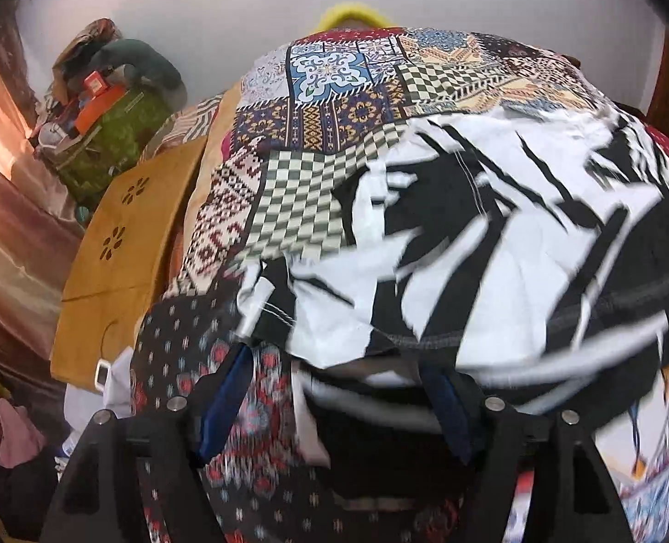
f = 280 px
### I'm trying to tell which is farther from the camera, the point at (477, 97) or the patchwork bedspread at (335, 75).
the patchwork bedspread at (335, 75)

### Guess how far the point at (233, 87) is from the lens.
about 471 millimetres

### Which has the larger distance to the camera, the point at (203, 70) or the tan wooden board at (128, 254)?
the point at (203, 70)

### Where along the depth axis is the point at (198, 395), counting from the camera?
about 75 millimetres

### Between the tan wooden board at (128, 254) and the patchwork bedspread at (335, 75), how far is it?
about 450 millimetres

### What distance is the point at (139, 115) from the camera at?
about 920 millimetres

